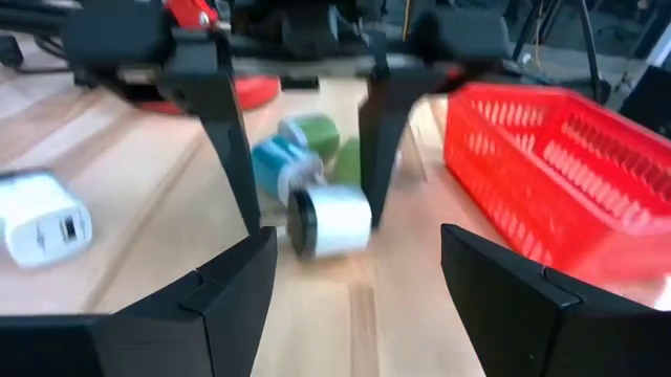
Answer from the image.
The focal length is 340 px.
**how far till the fingertips are even with the white plug
(in meters) Return JSON.**
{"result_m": 0.030}

**Relative to the gripper, is the white plug on the left? Return JSON.**
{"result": true}

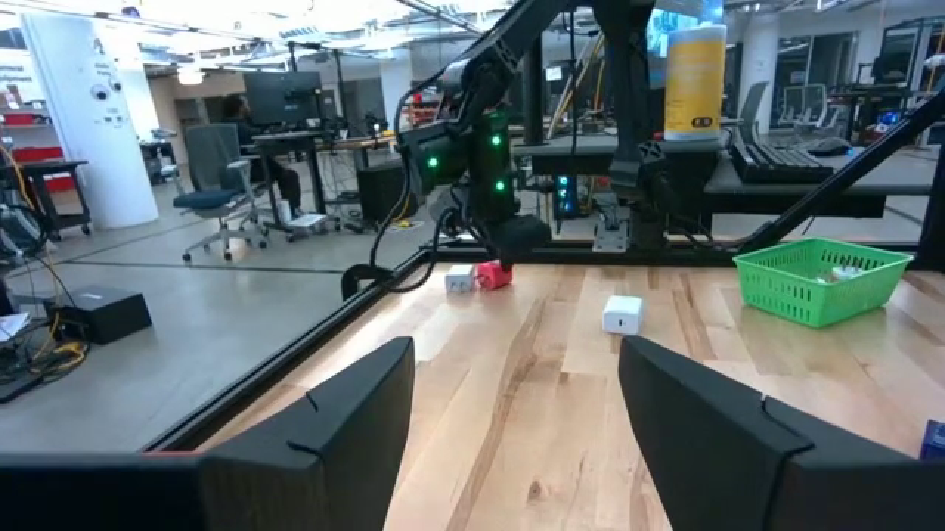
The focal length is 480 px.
**how far till the fingertips are even with the white cube seen at column 625, row 307
(in meters) Return JSON.**
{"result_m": 0.381}

**Relative to the gripper, is the white cube seen at column 625, row 307 on the left? Return JSON.**
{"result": false}

